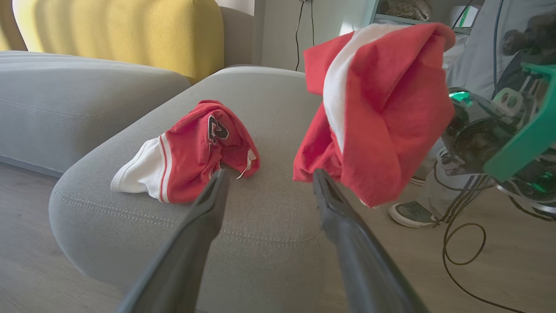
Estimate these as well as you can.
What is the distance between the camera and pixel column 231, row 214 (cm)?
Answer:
35.1 cm
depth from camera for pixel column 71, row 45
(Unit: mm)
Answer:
1046 mm
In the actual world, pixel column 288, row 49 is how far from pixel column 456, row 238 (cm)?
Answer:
128.2 cm
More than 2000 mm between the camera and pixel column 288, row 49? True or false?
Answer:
false
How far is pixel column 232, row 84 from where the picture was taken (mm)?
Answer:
833 mm
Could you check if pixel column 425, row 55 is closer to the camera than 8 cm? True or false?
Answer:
false
